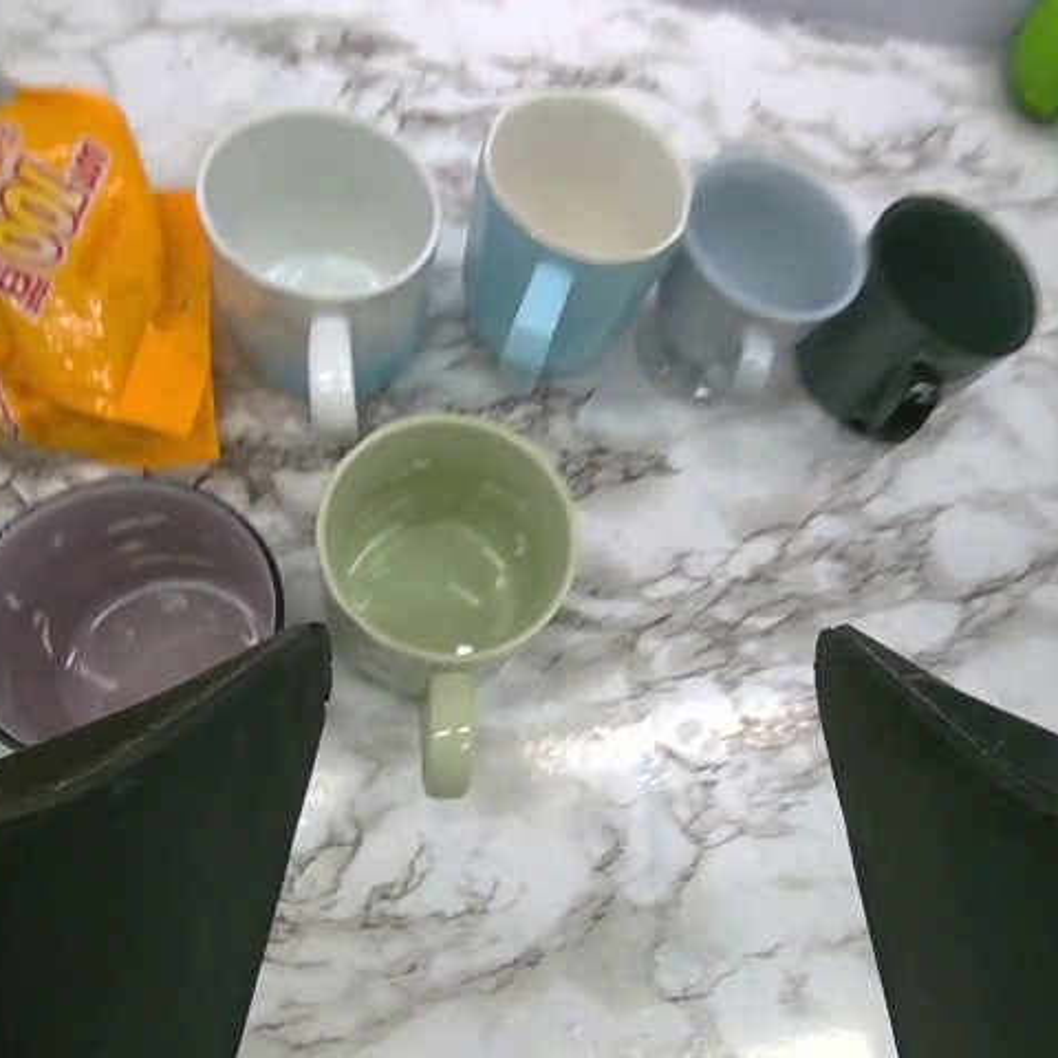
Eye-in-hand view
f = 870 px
What is the distance between the camera and the white marble tabletop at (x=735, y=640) (m)? Round it. Leave out the unit.
0.40
What distance is the white mug from the camera at (m)? Round it. Leave out the unit.
0.39
I'm wondering whether the white mug is less wide than 0.2 meters. Yes or no?
yes
I'd like the real length of the white mug, please. Use m. Round it. Leave out the unit.
0.11
